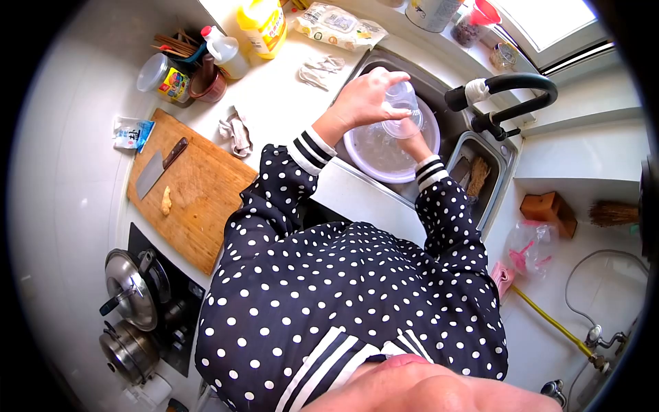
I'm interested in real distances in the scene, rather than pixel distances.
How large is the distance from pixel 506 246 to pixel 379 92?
0.68m

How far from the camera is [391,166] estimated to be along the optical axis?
67.6cm

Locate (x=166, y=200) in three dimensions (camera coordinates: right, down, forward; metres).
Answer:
(-0.498, -0.029, 0.482)

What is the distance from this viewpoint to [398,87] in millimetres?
287

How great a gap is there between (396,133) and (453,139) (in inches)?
16.24

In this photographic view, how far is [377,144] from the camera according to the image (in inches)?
25.77

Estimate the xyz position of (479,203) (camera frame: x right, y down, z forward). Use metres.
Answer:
(0.516, -0.023, 0.616)

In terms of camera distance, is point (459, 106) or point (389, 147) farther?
point (389, 147)

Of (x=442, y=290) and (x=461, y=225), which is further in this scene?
(x=461, y=225)

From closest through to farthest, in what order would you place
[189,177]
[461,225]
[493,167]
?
[461,225] → [189,177] → [493,167]

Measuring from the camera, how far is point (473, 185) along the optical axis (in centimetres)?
62.0

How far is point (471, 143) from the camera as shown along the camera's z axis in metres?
0.61

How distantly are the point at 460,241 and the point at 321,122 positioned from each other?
29.7 cm

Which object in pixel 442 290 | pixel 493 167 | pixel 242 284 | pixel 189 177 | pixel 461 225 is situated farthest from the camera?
pixel 493 167

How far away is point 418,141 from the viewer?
1.270ft

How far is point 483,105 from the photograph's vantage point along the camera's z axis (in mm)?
504

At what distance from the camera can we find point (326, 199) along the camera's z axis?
541 mm

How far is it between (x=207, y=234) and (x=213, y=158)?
0.21 m

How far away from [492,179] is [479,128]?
20.3 centimetres

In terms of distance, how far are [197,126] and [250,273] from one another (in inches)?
21.50

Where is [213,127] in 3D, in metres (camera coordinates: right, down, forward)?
(-0.343, -0.235, 0.493)

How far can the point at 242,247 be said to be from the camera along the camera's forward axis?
243mm

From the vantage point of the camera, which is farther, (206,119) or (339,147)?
(339,147)
